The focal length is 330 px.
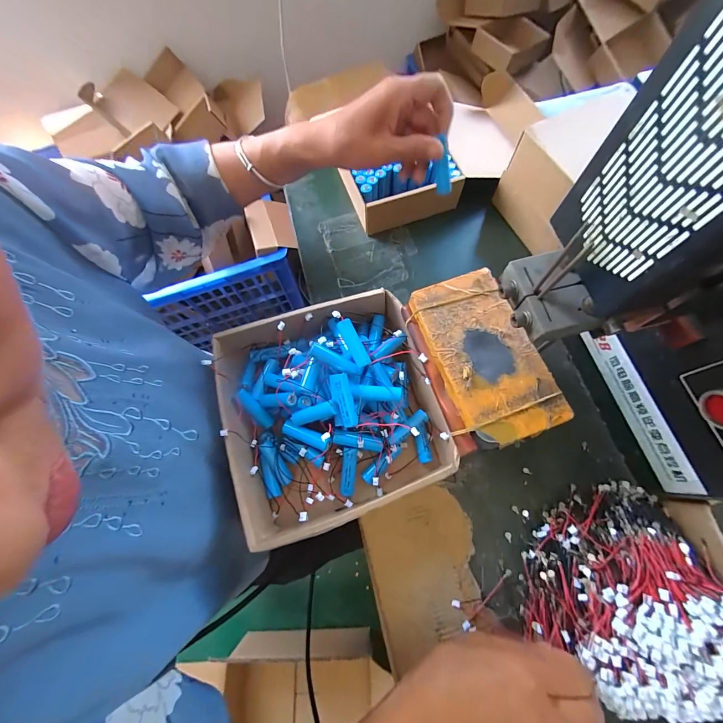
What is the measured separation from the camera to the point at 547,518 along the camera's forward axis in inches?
12.43

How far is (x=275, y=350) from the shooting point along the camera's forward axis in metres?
0.368

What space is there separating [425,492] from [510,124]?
576mm

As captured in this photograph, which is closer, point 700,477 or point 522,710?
point 522,710

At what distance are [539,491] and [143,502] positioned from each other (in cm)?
34.8

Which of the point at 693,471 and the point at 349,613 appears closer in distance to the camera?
the point at 693,471

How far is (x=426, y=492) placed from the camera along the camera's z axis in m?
0.335

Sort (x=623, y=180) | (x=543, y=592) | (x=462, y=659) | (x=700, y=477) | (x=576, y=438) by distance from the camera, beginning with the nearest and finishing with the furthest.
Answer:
(x=623, y=180) → (x=462, y=659) → (x=700, y=477) → (x=543, y=592) → (x=576, y=438)

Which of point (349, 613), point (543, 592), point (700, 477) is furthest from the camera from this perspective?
point (349, 613)

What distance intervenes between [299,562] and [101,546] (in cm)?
35.7

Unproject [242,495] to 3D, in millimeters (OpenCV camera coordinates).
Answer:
(-104, 117, 287)

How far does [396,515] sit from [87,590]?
0.788 feet

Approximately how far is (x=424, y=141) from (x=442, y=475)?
0.293 meters

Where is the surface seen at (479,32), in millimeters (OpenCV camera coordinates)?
(325, -904, 898)

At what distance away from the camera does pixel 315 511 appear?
31.5 cm

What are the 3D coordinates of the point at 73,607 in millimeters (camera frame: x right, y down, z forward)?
(-157, 134, 178)

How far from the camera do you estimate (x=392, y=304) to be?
1.130 feet

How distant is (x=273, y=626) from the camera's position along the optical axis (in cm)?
91.3

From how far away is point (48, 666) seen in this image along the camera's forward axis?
6.40 inches

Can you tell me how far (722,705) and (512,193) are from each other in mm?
496

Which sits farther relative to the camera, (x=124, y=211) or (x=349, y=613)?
(x=349, y=613)

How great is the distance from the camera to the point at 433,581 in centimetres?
30.9

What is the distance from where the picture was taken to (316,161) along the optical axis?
0.987 ft
